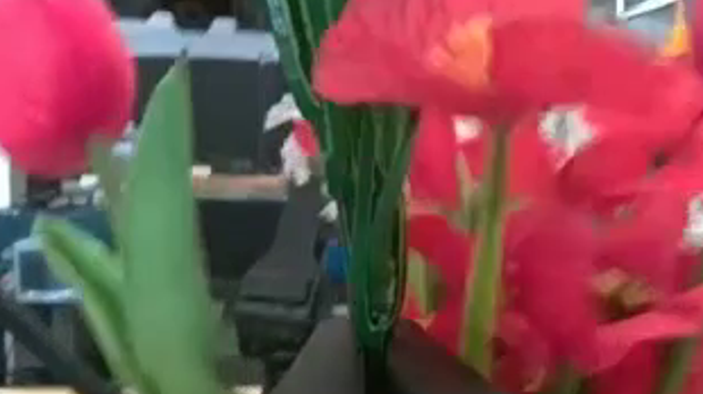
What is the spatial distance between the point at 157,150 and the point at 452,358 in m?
0.062

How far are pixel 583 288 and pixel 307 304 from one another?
0.531 m

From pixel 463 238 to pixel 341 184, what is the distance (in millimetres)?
24

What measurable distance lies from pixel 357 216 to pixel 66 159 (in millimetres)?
65

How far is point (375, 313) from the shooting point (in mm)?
101

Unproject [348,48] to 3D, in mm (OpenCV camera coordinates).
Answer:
(-1, -18, 92)

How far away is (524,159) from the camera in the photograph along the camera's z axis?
11.3 centimetres

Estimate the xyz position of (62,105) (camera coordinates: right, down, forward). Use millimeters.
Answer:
(-52, -16, 128)

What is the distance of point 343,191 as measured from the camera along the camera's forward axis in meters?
0.101

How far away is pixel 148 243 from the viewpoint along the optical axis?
0.123 meters

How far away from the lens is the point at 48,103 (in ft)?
0.419

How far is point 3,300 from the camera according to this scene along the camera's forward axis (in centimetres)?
61.6

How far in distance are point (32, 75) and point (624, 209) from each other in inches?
3.98

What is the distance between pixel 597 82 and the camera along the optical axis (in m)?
0.105

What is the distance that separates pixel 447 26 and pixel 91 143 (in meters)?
0.073

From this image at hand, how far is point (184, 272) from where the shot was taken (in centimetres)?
12.5

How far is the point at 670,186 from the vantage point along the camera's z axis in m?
0.114

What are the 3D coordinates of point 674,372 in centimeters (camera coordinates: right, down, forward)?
(5.0, 2.7, 11.5)
